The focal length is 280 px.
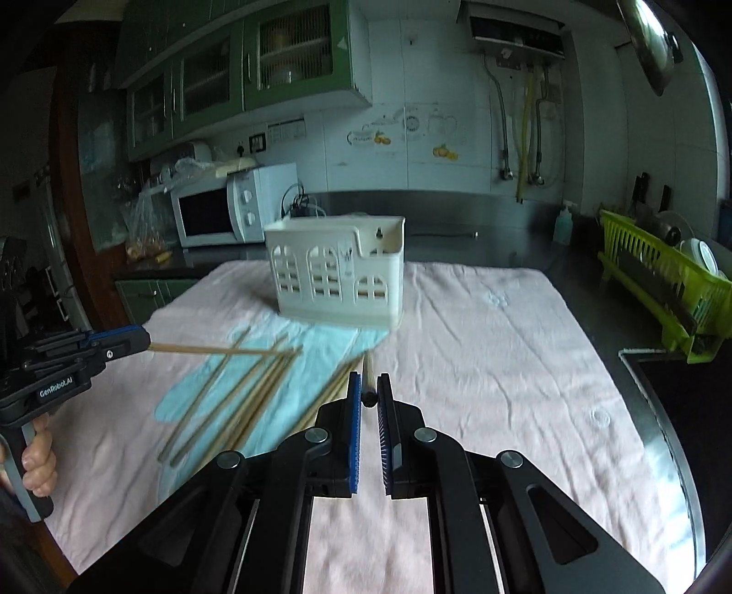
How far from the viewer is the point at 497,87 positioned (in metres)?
0.72

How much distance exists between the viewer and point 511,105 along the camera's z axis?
74.6 cm

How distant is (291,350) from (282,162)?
3.315ft

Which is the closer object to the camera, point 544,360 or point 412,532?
point 412,532

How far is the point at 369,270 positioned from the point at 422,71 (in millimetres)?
970

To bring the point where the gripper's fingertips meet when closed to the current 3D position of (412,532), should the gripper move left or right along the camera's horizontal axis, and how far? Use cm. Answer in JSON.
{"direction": "right", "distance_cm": 3.4}

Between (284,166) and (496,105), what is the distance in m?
0.84

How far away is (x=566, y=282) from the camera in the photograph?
0.54 m

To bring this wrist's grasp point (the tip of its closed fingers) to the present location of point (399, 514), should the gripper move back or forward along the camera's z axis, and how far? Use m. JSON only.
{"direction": "forward", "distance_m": 0.045}

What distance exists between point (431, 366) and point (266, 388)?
192mm

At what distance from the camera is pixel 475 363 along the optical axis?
1.043 feet

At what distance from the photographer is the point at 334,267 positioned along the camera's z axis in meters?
0.36

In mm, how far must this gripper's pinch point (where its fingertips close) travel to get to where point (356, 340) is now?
246

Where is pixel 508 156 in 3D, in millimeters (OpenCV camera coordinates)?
(543, -587, 850)

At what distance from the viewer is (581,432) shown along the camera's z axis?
0.21m

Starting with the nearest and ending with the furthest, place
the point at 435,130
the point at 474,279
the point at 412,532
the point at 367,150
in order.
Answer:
the point at 412,532 < the point at 474,279 < the point at 435,130 < the point at 367,150

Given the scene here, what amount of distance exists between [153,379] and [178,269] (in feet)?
2.06

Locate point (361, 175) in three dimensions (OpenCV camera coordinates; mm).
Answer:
(-13, -539, 1034)

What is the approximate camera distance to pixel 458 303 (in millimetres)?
443

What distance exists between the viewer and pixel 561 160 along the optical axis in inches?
31.00

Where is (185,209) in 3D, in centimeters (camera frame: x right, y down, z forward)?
(-68.4, -38.8, 86.4)

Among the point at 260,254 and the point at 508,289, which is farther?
the point at 260,254

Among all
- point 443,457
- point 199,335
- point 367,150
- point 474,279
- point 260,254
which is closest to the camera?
point 443,457

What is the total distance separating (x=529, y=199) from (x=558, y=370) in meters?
0.91

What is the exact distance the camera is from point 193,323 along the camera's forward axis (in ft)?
1.41

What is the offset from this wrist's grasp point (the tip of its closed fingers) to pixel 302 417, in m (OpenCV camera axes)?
(-0.064, 0.071, 0.135)
